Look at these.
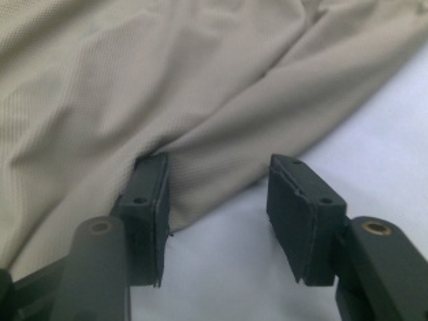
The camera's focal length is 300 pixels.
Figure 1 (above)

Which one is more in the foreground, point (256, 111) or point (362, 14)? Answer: Of point (256, 111) and point (362, 14), the lower depth value goes to point (256, 111).
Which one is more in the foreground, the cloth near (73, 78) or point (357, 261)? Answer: Between the cloth near (73, 78) and point (357, 261), the one that comes first in depth is point (357, 261).
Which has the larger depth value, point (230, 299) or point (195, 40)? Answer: Seen from the camera, of point (230, 299) and point (195, 40) the further one is point (195, 40).
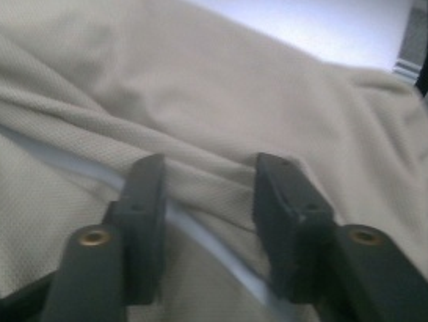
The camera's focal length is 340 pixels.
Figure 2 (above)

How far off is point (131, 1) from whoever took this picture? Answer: From where the picture was taken, point (131, 1) is about 0.148 m away.
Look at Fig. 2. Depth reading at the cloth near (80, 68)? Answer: The cloth near (80, 68) sits 0.125 m from the camera.
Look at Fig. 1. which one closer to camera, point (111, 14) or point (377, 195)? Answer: Point (111, 14) and point (377, 195) differ in depth, and the closer of them is point (377, 195).
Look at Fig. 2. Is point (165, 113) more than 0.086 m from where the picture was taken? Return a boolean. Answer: true
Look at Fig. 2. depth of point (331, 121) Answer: In camera coordinates, point (331, 121) has a depth of 0.122 m.
